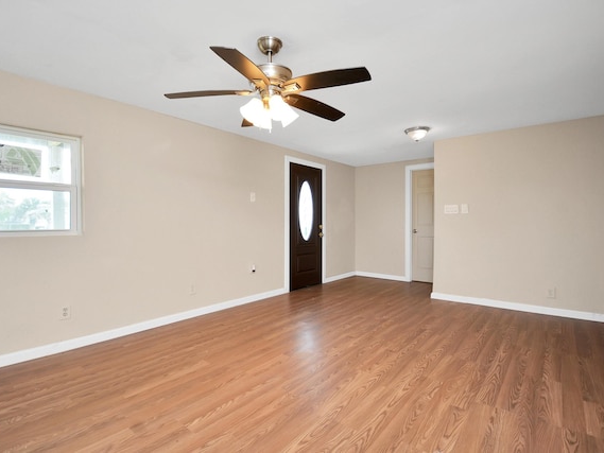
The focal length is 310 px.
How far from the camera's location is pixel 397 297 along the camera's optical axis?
16.5 feet

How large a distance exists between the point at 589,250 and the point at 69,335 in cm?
582

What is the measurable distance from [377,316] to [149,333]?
8.83ft

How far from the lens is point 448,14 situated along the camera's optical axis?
191 centimetres

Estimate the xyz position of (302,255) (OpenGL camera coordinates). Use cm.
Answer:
(-1, -52, -563)

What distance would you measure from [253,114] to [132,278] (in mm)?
2329

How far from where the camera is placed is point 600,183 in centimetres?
390

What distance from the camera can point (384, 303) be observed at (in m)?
4.63

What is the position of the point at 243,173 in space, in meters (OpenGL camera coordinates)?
(-0.85, 0.77, -4.51)

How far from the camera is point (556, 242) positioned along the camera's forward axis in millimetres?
4136

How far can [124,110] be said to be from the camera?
10.6ft

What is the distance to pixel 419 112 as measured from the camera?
3616 millimetres

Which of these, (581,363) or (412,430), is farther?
(581,363)

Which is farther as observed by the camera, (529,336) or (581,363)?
(529,336)

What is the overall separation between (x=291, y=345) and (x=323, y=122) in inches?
102

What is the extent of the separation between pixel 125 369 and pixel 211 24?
8.74ft

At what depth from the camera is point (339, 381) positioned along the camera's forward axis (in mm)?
2384

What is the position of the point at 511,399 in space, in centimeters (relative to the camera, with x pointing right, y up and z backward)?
(141, -117, -218)

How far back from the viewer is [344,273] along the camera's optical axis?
6.72 m

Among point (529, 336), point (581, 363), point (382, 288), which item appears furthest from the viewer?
point (382, 288)

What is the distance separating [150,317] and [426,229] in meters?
5.02

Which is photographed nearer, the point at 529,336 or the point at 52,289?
the point at 52,289

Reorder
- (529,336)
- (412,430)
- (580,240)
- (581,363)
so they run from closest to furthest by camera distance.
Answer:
(412,430)
(581,363)
(529,336)
(580,240)
